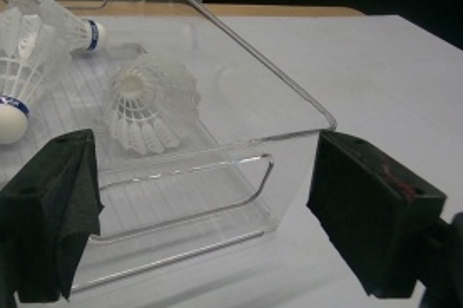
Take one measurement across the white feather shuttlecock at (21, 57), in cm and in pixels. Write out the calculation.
Real size: about 8.1 cm
Endpoints: (21, 12), (21, 138)
Size in pixels = 138 - 12 = 126 px
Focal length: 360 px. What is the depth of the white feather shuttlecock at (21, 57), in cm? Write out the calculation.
Distance from the camera = focal length * real size / size in pixels = 360 * 8.1 / 126 = 23.1 cm
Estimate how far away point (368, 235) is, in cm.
8.4
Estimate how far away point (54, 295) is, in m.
0.080
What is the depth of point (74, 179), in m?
0.090
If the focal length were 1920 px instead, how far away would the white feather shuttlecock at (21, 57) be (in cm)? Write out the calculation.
Distance from the camera = focal length * real size / size in pixels = 1920 * 8.1 / 126 = 123.4 cm
